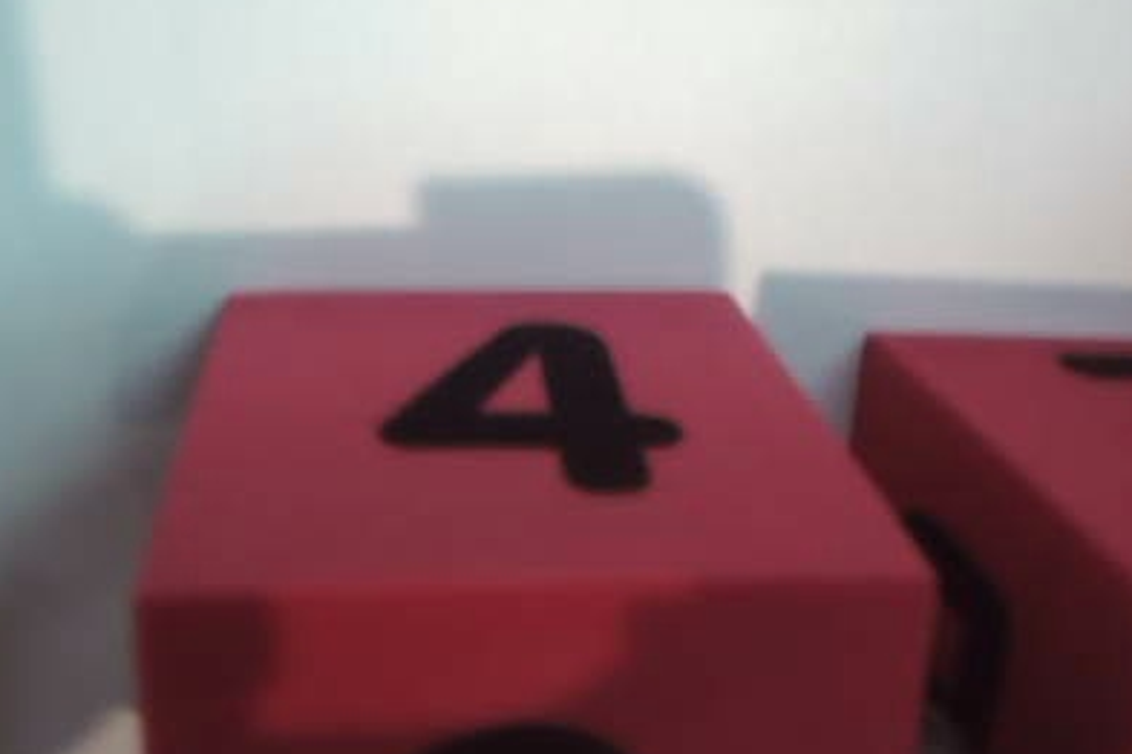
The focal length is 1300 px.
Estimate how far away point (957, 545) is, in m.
0.114
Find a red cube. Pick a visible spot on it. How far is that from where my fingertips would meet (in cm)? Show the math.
Where the fingertips would meet: pixel (326, 719), depth ≈ 9.5 cm
Red cube: pixel (528, 588), depth ≈ 8.0 cm
Forward = object depth − fingertip depth = 8.0 − 9.5 = -1.5 cm
Right of the fingertips ≈ 1.4 cm
Down from the fingertips ≈ -1.4 cm
Total distance = √(forward² + right² + down²) = √((-1.5)² + 1.4² + (-1.4)²) = 2.5 cm
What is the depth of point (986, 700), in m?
0.108
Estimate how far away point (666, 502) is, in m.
0.090
